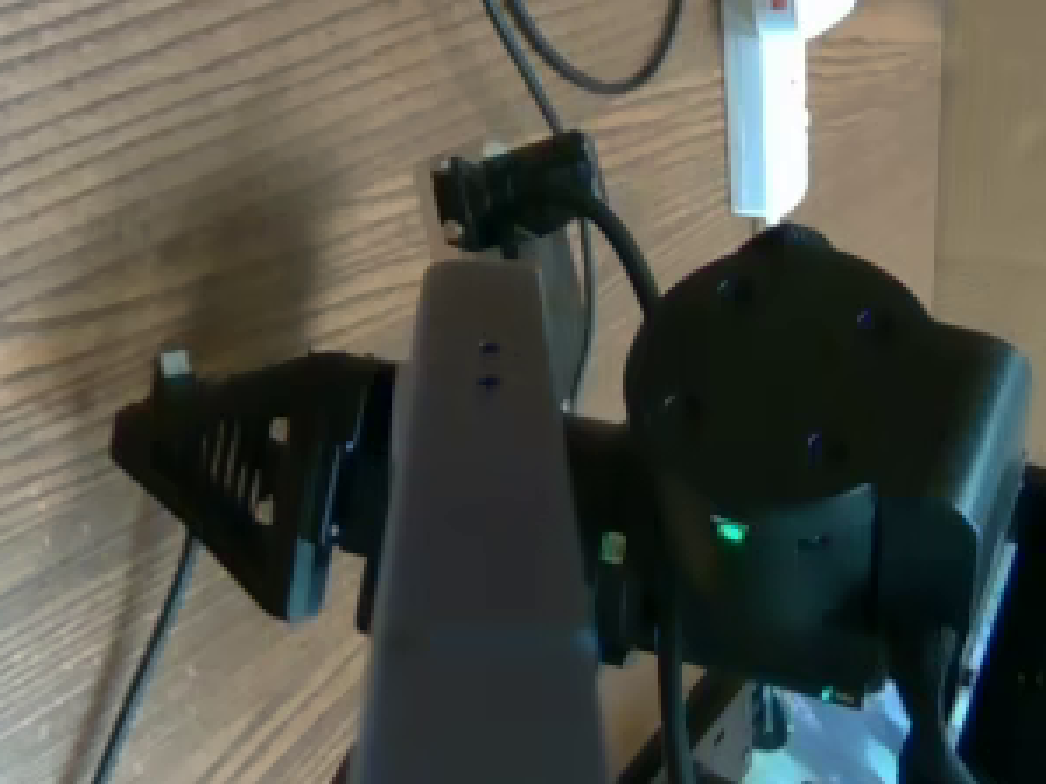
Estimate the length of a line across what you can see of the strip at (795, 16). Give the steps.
True size ≈ 6.4 cm
Opposite edges: (722, 21), (848, 14)
Apparent size = sqrt((848 - 722)^2 + (21 - 14)^2) = 126 px
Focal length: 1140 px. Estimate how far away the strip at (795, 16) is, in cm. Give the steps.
Distance = focal length * true size / apparent size = 1140 * 6.4 / 126 = 57.9 cm
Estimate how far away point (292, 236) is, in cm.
38.4
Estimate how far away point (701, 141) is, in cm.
61.2
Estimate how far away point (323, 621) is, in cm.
42.5
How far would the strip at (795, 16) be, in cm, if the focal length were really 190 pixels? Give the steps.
Distance = focal length * true size / apparent size = 190 * 6.4 / 126 = 9.7 cm
